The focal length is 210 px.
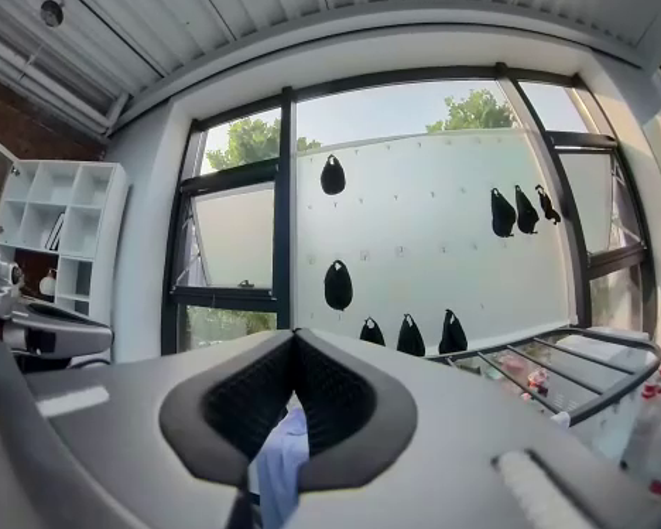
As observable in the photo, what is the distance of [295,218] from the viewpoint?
1.21 meters

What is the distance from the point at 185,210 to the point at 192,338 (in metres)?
0.98

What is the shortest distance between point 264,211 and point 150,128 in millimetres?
1307

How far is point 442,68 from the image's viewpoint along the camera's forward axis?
1.10 meters

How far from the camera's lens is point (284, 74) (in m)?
1.11

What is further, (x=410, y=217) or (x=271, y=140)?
(x=271, y=140)

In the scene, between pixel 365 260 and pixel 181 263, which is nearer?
pixel 365 260

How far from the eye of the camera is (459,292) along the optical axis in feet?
3.46

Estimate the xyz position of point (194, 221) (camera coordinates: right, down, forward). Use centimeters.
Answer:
(-106.5, -31.2, 144.0)

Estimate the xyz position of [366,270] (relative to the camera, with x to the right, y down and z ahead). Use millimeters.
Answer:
(190, 35, 1144)

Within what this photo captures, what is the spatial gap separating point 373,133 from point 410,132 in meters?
0.23

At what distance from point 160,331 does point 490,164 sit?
239.8cm

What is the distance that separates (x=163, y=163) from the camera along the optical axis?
1.15 metres

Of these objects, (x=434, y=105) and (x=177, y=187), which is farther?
(x=177, y=187)

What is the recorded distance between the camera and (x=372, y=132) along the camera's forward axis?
1205 mm

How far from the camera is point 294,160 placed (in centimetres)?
122.2

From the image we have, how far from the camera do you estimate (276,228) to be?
114.7cm

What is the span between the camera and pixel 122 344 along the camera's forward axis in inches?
40.04

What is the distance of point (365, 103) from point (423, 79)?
0.48 metres

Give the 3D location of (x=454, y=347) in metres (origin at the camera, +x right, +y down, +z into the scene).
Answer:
(0.611, 0.419, 1.003)

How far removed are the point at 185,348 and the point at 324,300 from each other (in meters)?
1.15
